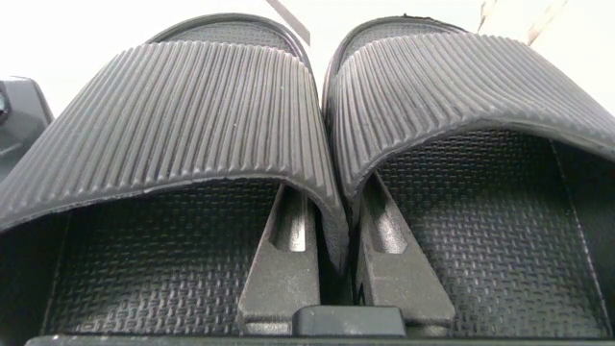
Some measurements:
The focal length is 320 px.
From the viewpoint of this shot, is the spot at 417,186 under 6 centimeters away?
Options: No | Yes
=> No
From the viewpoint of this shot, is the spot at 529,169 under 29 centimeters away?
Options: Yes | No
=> Yes
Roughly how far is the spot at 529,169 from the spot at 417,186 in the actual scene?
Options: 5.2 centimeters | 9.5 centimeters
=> 5.2 centimeters
